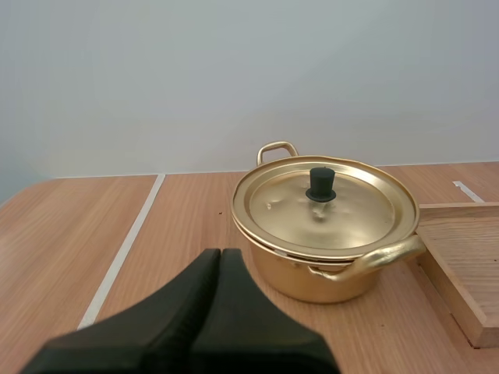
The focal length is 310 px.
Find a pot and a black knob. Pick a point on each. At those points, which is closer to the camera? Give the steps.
Pot: at (312, 276), depth ~ 23.6 cm
Black knob: at (320, 185), depth ~ 27.4 cm
Compare the depths: 23.6 < 27.4
Closer: pot
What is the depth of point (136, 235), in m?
0.366
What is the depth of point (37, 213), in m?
0.418
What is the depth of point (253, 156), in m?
0.487
